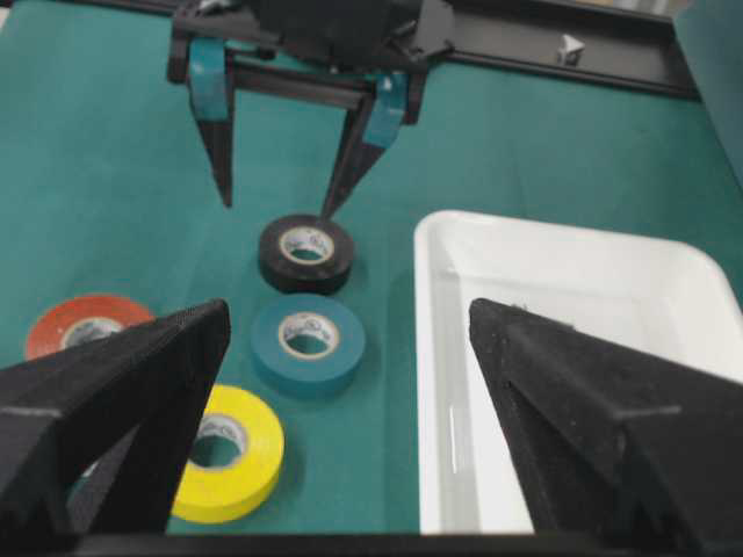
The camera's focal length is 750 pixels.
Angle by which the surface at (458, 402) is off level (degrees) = 5
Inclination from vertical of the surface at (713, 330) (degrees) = 14
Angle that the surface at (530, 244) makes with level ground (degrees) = 75
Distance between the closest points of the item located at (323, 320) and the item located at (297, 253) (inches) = 0.4
